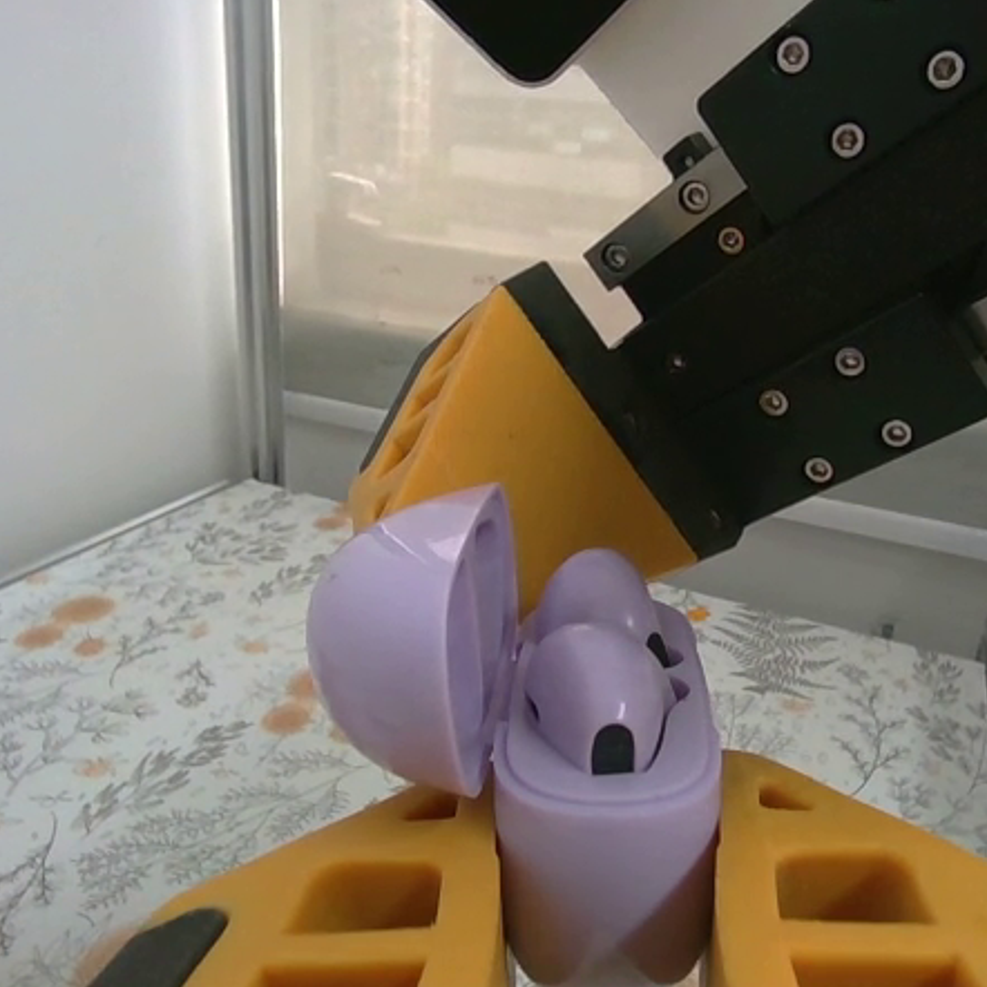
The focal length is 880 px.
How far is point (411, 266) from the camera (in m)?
0.880
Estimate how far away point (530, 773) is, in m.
0.071
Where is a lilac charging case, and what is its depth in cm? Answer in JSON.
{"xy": [423, 650], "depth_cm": 7.0}
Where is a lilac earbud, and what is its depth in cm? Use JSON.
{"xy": [601, 695], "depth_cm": 7.2}
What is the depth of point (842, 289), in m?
0.145
